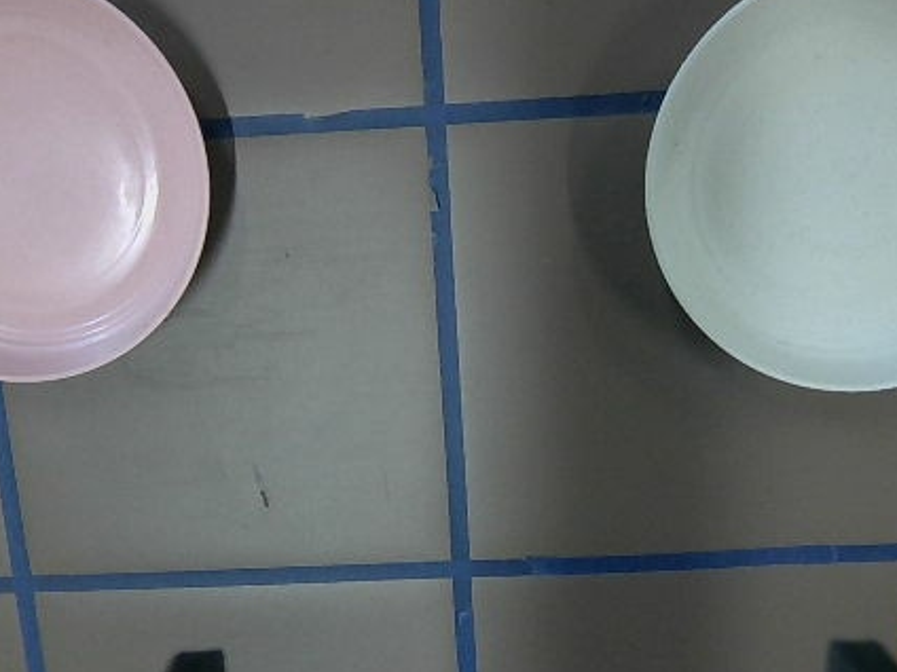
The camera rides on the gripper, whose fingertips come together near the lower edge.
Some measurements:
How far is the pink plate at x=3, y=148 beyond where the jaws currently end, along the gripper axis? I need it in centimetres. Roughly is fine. Around 34 cm forward.
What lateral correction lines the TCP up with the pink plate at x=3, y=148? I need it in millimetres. Something like 232 mm left.
